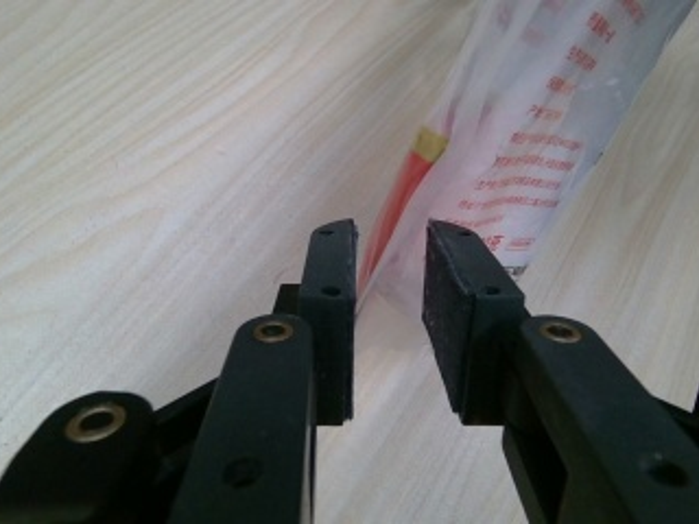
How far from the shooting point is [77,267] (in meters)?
0.187

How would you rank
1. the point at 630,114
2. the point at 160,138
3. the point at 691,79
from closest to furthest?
the point at 160,138, the point at 630,114, the point at 691,79

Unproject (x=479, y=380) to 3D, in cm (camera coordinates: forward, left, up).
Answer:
(8.4, -2.3, -2.1)

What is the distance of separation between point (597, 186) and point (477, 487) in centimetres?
17.2

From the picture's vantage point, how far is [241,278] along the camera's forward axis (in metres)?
0.197

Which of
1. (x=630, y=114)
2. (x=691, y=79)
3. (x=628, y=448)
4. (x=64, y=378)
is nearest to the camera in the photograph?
(x=628, y=448)

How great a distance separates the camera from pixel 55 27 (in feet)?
0.786

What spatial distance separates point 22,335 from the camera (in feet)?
0.567

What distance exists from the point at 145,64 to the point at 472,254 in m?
0.215

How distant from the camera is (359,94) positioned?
254 millimetres

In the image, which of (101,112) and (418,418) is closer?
(418,418)

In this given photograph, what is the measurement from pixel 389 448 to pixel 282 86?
0.602ft

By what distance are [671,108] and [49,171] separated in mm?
353

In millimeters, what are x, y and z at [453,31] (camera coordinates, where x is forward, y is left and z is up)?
(293, -65, 144)

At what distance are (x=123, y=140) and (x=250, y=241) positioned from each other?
0.076 m

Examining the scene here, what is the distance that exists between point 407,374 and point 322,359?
11.3 cm

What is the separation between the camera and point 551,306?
0.707ft

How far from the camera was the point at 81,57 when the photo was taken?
23.4cm

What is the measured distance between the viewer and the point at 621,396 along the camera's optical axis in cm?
6.0

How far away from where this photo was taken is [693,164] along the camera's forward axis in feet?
0.911

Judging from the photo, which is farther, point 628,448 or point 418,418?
point 418,418

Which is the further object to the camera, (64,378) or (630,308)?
(630,308)

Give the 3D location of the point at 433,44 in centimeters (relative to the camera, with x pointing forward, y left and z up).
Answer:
(28.4, -5.1, 13.1)
